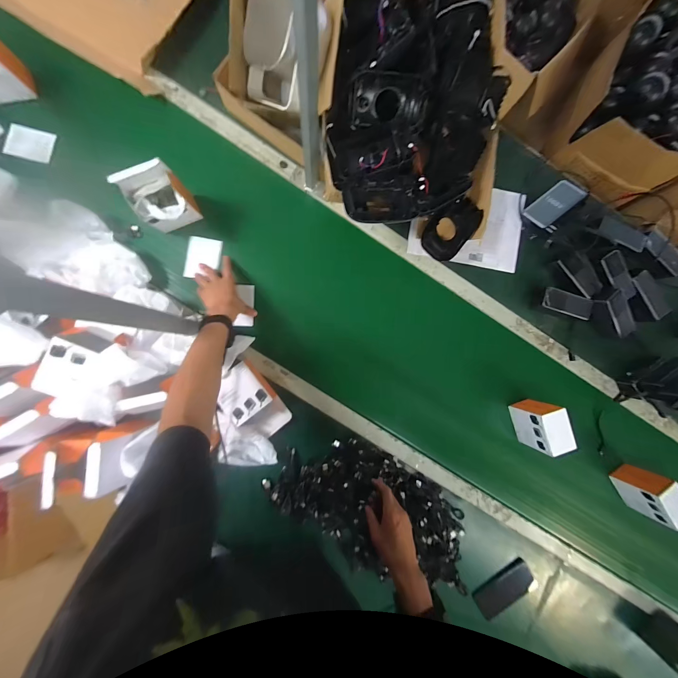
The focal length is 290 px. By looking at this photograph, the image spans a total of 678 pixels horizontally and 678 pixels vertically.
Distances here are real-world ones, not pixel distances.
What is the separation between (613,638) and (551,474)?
44.8 cm

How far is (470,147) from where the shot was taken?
0.62 m

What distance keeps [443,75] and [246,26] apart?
400 millimetres

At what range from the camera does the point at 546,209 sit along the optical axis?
72.6 cm

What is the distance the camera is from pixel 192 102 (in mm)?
686

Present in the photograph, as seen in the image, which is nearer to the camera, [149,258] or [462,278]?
[149,258]

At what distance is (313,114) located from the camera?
500 millimetres

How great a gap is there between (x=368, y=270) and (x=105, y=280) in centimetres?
59.6

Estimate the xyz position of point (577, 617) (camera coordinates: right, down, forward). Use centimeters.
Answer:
(60.9, 71.3, 73.1)

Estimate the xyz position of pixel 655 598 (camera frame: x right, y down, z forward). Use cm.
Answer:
(85.9, 70.5, 77.5)

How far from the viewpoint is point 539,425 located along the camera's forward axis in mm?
660

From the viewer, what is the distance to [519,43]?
120.2 centimetres

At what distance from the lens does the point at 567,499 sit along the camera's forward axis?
2.485 ft

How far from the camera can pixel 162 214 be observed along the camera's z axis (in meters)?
0.56

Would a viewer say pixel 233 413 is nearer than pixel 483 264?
Yes

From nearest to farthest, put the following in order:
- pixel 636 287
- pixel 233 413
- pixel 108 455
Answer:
1. pixel 108 455
2. pixel 233 413
3. pixel 636 287

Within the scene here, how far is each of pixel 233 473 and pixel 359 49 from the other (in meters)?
0.97

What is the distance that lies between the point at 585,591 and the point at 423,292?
87.3 cm

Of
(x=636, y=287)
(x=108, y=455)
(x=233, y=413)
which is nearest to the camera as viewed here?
(x=108, y=455)

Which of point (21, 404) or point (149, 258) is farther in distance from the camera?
point (149, 258)

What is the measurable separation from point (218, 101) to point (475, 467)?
1114mm

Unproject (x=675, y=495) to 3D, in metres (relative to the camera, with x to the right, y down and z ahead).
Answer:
(0.786, 0.366, 0.667)

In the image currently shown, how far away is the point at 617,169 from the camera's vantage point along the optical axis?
1230mm
